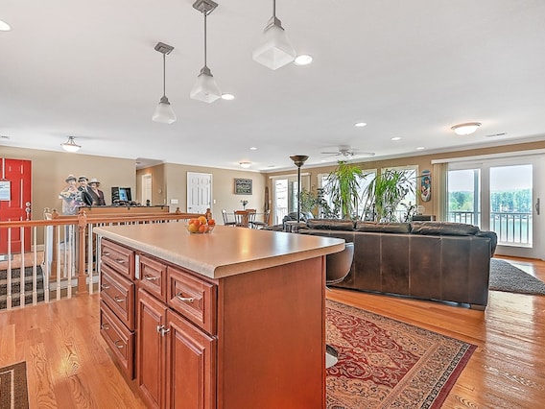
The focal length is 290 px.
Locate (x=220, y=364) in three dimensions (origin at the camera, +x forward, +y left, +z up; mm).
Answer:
(1036, 186, -567)

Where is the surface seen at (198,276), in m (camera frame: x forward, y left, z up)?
(1.13, 0.29, -0.28)

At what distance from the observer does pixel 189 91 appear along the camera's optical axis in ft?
10.7

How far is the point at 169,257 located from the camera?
1.25m

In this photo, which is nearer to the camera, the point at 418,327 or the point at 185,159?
the point at 418,327

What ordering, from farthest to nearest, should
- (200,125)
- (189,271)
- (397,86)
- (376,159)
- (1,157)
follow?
(376,159)
(1,157)
(200,125)
(397,86)
(189,271)

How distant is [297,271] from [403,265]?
2.55 m

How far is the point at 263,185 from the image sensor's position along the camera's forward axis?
36.9 ft

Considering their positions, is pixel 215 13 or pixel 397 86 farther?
pixel 397 86

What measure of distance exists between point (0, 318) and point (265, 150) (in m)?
5.30

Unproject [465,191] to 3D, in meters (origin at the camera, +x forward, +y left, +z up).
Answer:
(6.62, -4.32, 0.29)

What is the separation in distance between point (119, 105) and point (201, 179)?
5.88m

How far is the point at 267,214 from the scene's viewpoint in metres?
9.94

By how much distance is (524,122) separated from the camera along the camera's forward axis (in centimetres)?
458

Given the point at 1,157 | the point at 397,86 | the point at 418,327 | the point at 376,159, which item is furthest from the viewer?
the point at 376,159

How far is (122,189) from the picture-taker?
6835mm

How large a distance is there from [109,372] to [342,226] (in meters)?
2.83

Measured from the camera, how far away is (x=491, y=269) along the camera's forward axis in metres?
4.83

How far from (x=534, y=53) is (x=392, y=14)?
4.81 feet

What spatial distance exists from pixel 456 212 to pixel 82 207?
292 inches

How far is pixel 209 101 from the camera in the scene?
6.67ft

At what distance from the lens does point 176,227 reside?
244cm

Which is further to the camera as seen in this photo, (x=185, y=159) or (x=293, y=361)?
(x=185, y=159)
